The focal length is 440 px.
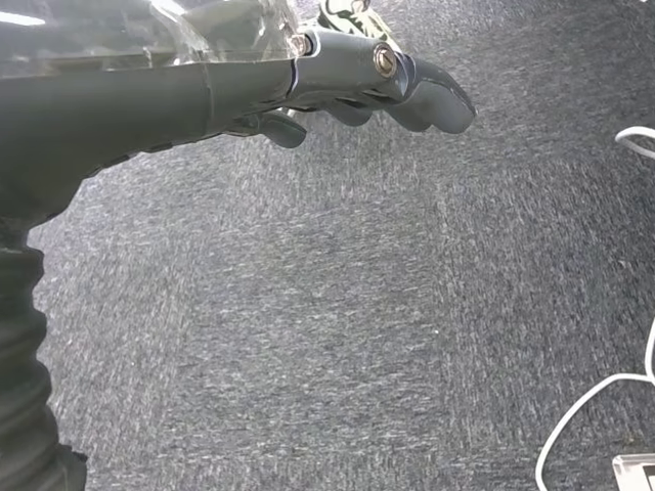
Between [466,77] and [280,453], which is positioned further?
[466,77]

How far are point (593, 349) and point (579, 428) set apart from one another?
0.096m

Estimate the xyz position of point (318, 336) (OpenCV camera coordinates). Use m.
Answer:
(-0.011, 0.134, 0.656)

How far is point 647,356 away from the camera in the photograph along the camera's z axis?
1.351 feet

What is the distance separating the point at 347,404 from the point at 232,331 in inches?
9.19

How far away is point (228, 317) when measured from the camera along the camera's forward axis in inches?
28.96

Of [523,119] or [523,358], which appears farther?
[523,119]

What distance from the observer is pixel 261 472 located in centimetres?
58.1

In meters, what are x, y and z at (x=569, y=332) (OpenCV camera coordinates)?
(0.301, 0.109, 0.521)

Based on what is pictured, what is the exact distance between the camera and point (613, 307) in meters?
0.517

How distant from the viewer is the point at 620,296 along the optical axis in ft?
1.709

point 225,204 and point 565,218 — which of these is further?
point 225,204

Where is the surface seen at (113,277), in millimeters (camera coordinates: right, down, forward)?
(-414, 63, 893)

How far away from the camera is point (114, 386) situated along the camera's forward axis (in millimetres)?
746

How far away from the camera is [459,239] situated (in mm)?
653

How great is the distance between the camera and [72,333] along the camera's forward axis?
2.775 feet

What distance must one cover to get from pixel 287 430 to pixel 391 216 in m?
0.361

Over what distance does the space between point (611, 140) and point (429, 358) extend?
0.446 metres

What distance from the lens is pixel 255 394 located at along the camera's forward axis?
644 millimetres

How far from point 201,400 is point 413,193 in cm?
46.4

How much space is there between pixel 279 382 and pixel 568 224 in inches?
18.56
